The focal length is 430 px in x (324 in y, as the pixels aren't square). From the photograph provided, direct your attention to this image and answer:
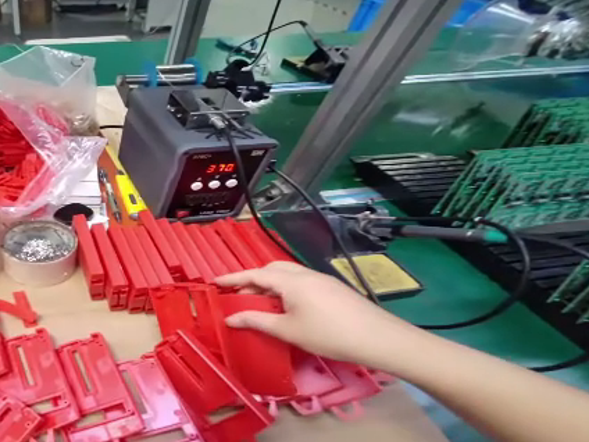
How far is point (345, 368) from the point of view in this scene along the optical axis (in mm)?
413

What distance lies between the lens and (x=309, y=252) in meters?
0.58

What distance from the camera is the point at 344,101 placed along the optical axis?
54.0 cm

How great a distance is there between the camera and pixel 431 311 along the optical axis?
22.62 inches

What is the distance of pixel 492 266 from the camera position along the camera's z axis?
0.67 m

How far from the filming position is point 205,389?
1.182 ft

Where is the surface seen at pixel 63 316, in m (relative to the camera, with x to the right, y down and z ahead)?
(-0.205, 0.122, 0.377)

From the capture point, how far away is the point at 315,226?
60.5 cm

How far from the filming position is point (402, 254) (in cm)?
66.0

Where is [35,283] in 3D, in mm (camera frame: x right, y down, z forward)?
(-243, 82, 388)

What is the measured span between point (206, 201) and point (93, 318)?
0.719ft

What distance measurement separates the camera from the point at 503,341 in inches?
23.28

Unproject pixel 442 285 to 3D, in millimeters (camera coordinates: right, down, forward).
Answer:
(147, 99, 617)
